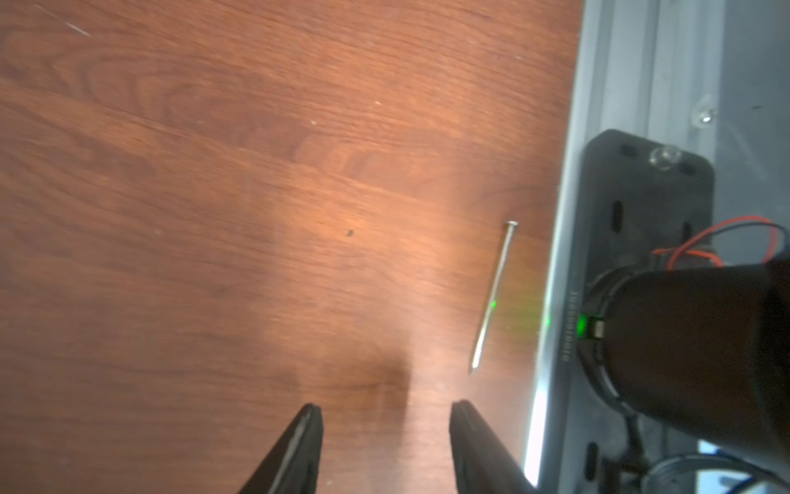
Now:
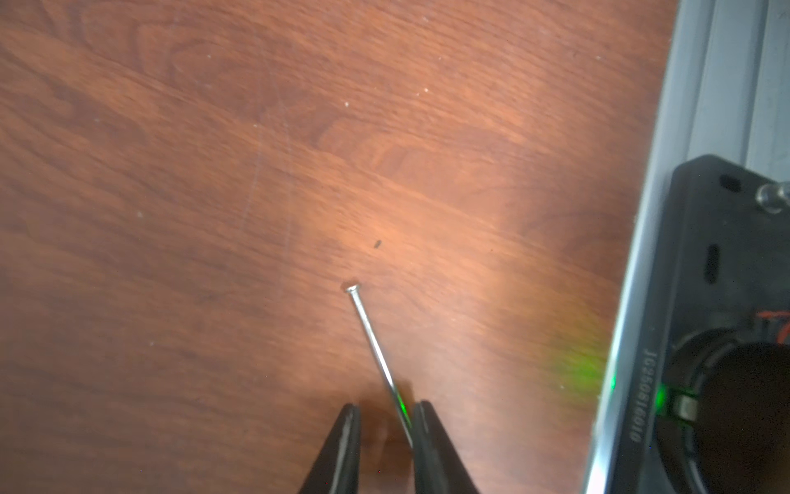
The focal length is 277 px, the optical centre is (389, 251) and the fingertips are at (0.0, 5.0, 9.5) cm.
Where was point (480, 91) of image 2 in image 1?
[422, 98]
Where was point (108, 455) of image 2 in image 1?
[158, 419]
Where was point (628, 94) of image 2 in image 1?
[547, 85]
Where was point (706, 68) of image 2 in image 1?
[610, 56]
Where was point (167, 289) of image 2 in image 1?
[187, 287]
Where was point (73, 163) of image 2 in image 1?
[99, 197]
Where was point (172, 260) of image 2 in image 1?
[188, 265]
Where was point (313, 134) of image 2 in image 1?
[289, 150]
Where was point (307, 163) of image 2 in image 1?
[287, 174]
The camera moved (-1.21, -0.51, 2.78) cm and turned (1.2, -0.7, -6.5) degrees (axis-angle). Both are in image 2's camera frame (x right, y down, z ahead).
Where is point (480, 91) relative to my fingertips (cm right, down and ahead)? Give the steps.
In image 1: (422, 98)
Lens distortion: small
With the camera's turn undone = (422, 98) rotated by (-1.2, 0.7, 6.5) degrees = (442, 110)
Shift in x = 442 - 480 = -38 px
Pixels from centre = 442 - 389 = 53 px
Depth = (focal length * move right - pixels from centre * move ahead) / shift = (277 * (-1.21) - 53 * 2.78) / (-38) = (-335.17 - 147.34) / (-38) = -482.51 / (-38) = 12.7 cm
Right of the camera: about 4.2 cm
Down from the camera: about -6.9 cm
From the fingertips = (right, down, depth) - fingertips = (4.2, -6.9, 12.7) - (0.0, 5.0, 9.5) = (4.2, -11.9, 3.2) cm
Would closing now pinch that exact spot? no
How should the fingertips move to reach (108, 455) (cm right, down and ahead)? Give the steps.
In image 1: (158, 419)
Lens distortion: small
With the camera's turn undone = (158, 419) rotated by (-1.2, 0.7, 6.5) degrees = (143, 398)
Shift in y = 398 - 455 = -57 px
Pixels from centre = 398 - 251 = 147 px
Depth = (focal length * move down - pixels from centre * move ahead) / shift = (277 * (-0.51) - 147 * 2.78) / (-57) = (-141.27 - 408.66) / (-57) = -549.93 / (-57) = 9.6 cm
Right of the camera: about -9.8 cm
Down from the camera: about 6.7 cm
From the fingertips = (right, down, depth) - fingertips = (-9.8, 6.7, 9.6) - (0.0, 5.0, 9.5) = (-9.8, 1.7, 0.1) cm
Would closing now pinch that exact spot? no
